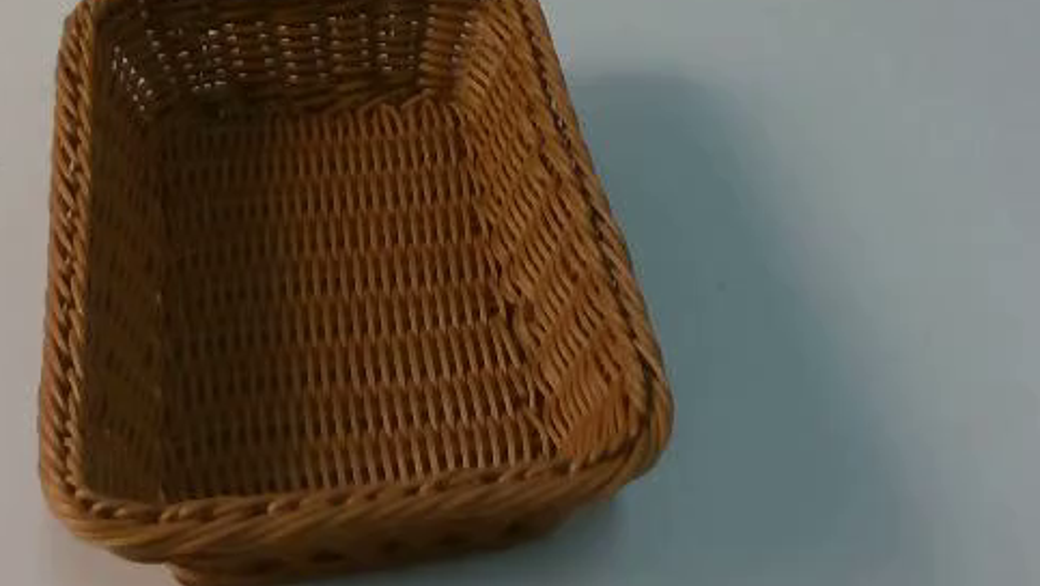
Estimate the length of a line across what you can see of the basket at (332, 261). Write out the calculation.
Physical size ≈ 19.5 cm
Edges: (46, 292), (628, 250)
Size in pixels = √((628 − 46)² + (292 − 250)²) = 584 px
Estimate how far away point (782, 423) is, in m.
0.481
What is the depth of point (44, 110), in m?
0.606
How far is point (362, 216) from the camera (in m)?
0.547
